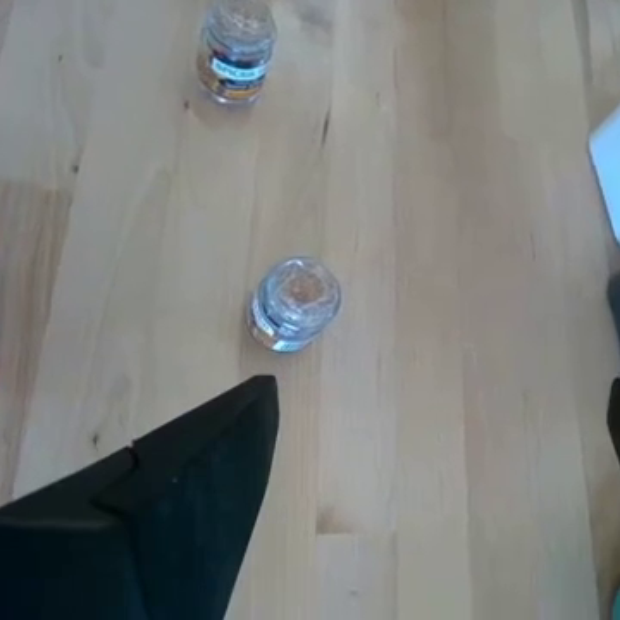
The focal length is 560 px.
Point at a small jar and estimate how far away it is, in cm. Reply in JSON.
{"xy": [240, 28], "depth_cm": 30.2}
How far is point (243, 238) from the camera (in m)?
0.33
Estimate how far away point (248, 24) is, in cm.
30.4
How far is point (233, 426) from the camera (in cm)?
8.3
